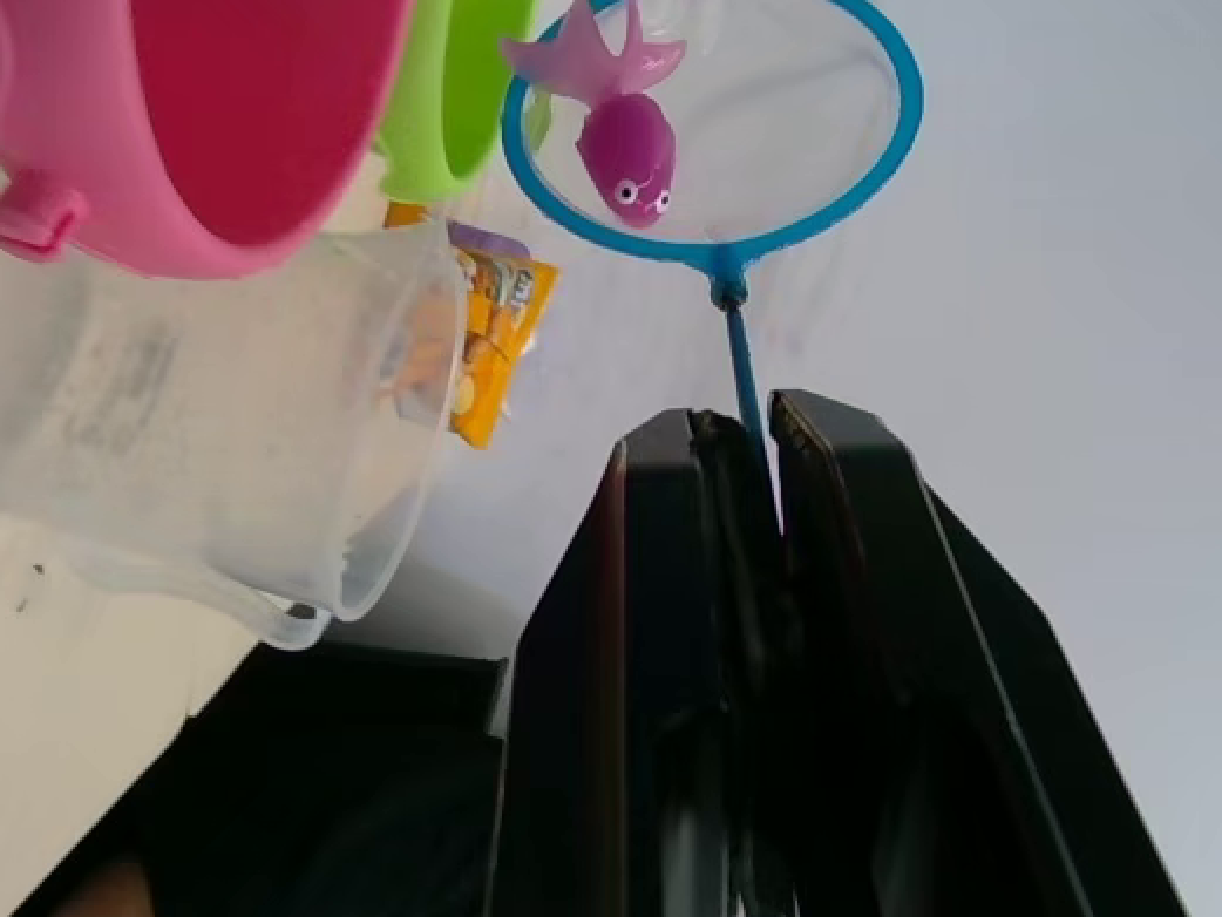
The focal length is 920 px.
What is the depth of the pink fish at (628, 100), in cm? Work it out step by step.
Real size ~ 3.1 cm
Edge pixels: (567, 12), (674, 166)
Size in pixels = sqrt((674 - 567)**2 + (166 - 12)**2) = 188 px
Distance = focal length * real size / size in pixels = 920 * 3.1 / 188 = 15.2 cm
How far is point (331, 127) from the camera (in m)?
0.188
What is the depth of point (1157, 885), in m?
0.060
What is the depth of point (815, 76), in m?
0.197
